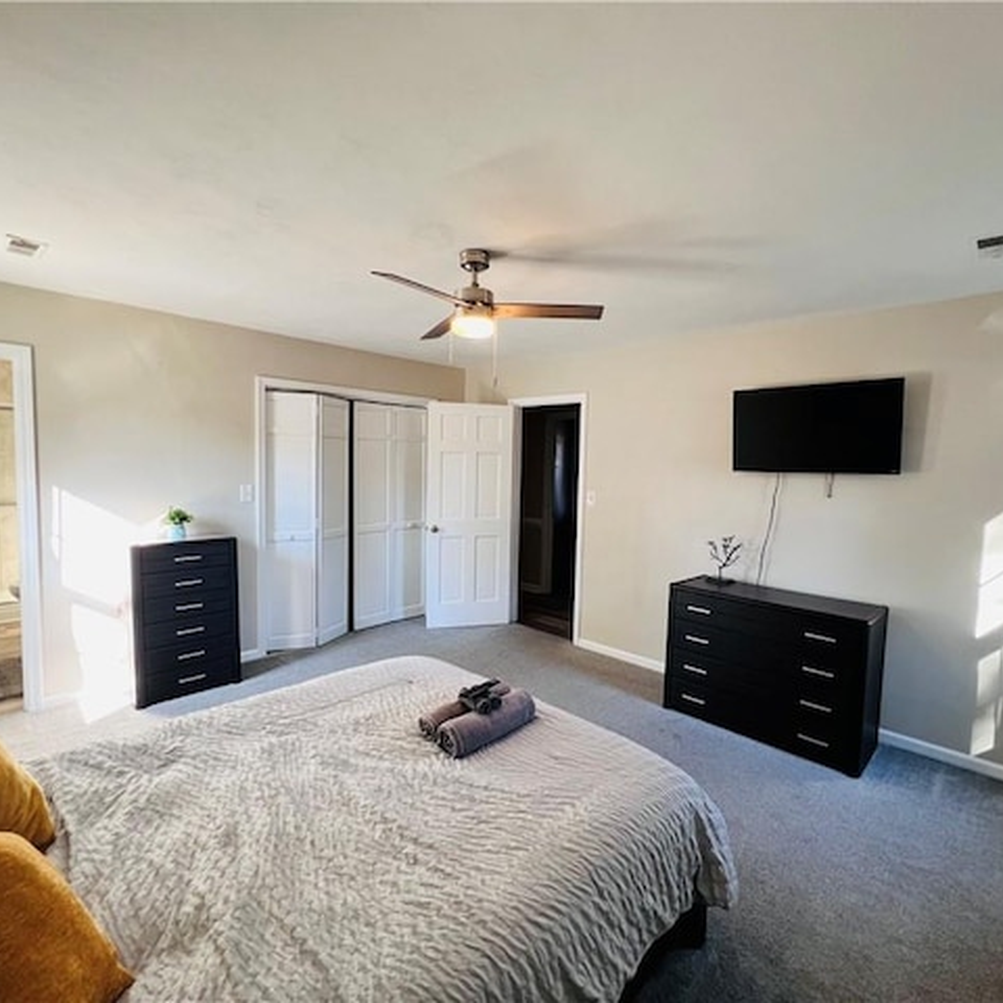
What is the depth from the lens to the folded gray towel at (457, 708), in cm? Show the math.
Opposite edges: (418, 728), (507, 684)
Actual size parallel to the image plane ≈ 36.0 cm
Size in pixels = √((507 - 418)² + (728 - 684)²) = 99 px
Focal length ≈ 540 px
Distance = focal length · actual size / size in pixels = 540 · 36.0 / 99 = 196.4 cm
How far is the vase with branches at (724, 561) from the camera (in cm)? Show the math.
Opposite edges: (725, 535), (725, 585)
Actual size parallel to the image plane ≈ 34.2 cm
Size in pixels = 585 - 535 = 50 px
Distance = focal length · actual size / size in pixels = 540 · 34.2 / 50 = 369.4 cm
